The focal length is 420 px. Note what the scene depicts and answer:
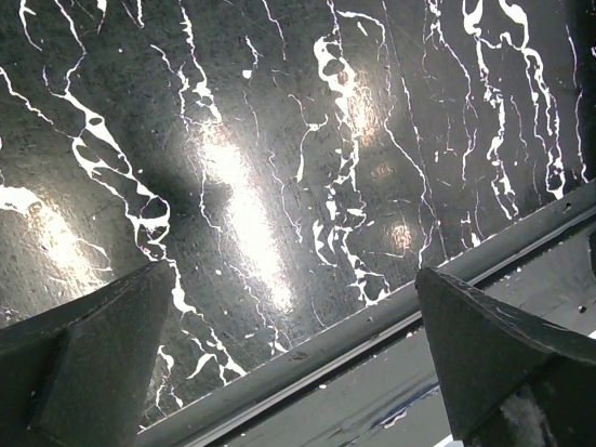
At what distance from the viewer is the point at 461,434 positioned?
0.112 metres

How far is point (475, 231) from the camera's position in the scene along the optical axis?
1.201 ft

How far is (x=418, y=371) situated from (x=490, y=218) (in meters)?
0.149

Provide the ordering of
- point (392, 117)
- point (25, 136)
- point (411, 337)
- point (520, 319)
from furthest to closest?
point (411, 337)
point (392, 117)
point (25, 136)
point (520, 319)

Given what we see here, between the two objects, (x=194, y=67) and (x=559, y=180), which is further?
(x=559, y=180)

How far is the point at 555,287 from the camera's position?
0.410m

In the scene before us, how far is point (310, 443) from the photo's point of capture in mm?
340

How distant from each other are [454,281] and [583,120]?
0.363 m

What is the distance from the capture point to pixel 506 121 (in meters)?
0.357

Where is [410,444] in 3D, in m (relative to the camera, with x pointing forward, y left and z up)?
(0.374, -0.101, -0.198)

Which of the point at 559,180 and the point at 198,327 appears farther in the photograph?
the point at 559,180

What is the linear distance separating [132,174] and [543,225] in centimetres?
36.8

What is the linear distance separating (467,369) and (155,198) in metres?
0.215

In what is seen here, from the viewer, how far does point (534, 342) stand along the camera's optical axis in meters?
0.082

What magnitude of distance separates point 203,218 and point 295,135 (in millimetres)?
84

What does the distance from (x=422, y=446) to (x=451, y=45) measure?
13.62 inches

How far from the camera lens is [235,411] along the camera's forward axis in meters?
0.320

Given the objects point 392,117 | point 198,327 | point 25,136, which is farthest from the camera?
point 392,117

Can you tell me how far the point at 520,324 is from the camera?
0.304ft

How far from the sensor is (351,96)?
30.2cm

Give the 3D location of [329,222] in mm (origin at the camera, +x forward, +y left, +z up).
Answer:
(314, -23, 1)

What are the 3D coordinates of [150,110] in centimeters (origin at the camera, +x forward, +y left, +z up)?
(25.7, 9.0, 6.9)

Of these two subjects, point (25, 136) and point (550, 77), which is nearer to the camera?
point (25, 136)
